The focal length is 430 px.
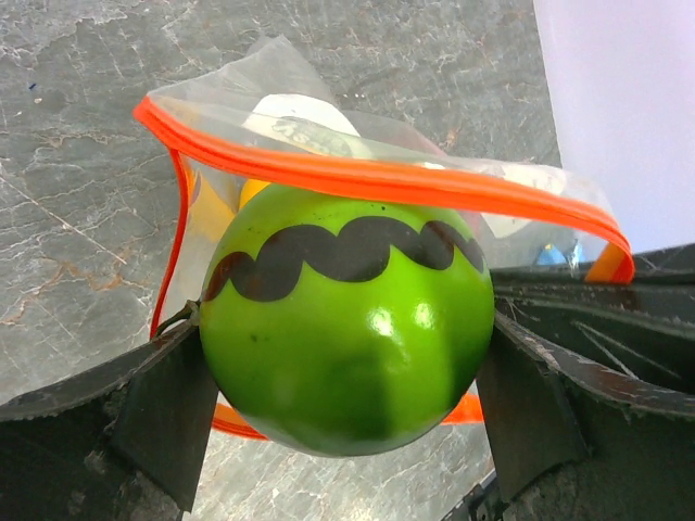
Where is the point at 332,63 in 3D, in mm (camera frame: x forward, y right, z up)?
(361, -18, 168)

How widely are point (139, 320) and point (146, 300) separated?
13 millimetres

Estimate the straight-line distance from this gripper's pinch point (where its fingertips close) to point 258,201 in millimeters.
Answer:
59

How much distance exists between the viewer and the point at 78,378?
0.287ft

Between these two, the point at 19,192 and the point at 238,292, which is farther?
the point at 19,192

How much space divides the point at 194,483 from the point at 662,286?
0.473 ft

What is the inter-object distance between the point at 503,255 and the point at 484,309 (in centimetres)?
42.9

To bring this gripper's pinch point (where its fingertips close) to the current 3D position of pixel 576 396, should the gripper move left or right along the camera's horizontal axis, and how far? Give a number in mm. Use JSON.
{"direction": "right", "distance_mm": 44}

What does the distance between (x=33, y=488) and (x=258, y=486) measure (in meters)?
0.263

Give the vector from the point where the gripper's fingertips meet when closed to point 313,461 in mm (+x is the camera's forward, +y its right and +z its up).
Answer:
(170, -29, -134)

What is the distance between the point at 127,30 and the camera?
257 millimetres

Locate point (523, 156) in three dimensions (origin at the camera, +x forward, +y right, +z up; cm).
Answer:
(56.2, 22.6, 13.7)

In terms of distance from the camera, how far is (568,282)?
5.34 inches

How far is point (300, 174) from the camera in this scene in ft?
0.291

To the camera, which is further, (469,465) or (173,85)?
(469,465)

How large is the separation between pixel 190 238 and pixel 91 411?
20.9cm

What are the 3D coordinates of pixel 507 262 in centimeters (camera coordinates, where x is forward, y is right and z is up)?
(51.6, 18.7, -0.3)

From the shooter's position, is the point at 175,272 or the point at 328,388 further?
the point at 175,272

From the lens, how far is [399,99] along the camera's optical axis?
411 millimetres

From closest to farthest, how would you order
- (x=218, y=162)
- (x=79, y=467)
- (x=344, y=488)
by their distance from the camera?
1. (x=79, y=467)
2. (x=218, y=162)
3. (x=344, y=488)

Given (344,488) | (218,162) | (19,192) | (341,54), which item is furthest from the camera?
(341,54)

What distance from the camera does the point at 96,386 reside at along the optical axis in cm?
8.1

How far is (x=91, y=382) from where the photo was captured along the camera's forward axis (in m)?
0.083

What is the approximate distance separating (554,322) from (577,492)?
7.0 centimetres

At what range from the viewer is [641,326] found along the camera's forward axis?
4.68 inches

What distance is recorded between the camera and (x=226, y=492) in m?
0.276

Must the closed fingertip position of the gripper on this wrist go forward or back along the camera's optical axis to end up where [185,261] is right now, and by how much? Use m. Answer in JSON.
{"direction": "forward", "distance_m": 0.118}
